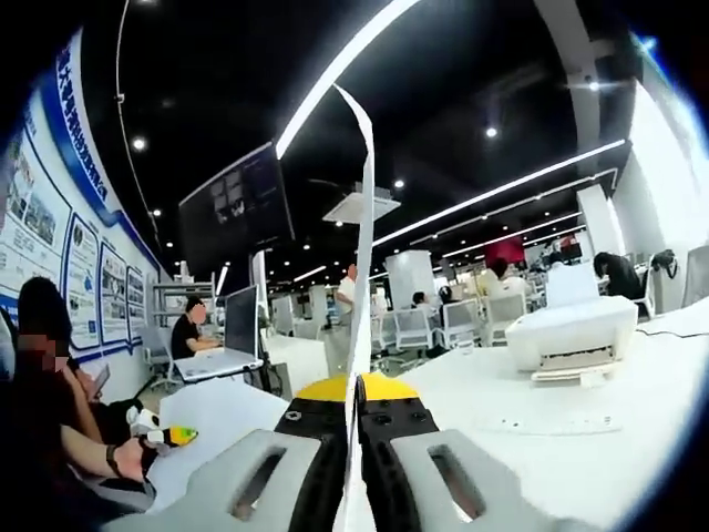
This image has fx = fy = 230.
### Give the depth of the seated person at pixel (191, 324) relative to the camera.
198.9 cm.

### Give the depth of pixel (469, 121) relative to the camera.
206.8 cm.

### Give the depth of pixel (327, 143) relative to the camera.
237.5 cm.

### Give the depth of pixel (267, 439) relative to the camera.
5.5 cm.

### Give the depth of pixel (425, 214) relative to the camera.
435.6 cm.

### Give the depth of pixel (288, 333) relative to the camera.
362.0 cm.

